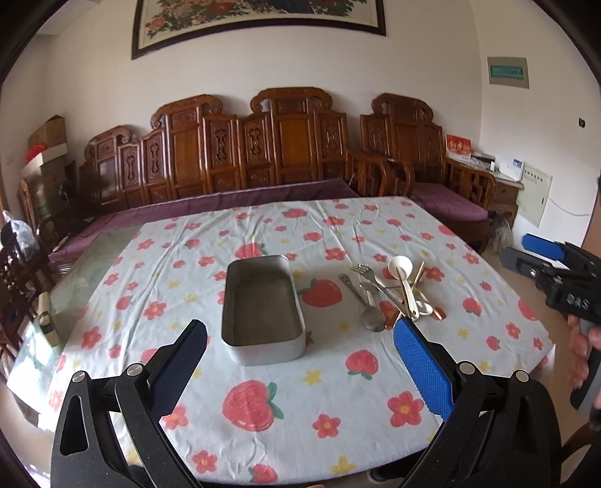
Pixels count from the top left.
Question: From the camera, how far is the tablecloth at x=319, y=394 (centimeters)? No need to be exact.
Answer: 27 cm

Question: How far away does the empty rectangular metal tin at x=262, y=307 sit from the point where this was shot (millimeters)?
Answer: 415 mm

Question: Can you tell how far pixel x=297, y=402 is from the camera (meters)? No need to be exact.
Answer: 0.26 m

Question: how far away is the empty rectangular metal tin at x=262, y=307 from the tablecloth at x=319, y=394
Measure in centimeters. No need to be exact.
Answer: 19 cm

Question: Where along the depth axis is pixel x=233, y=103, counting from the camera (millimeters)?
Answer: 1208 mm

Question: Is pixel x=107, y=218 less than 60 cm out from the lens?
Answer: Nope

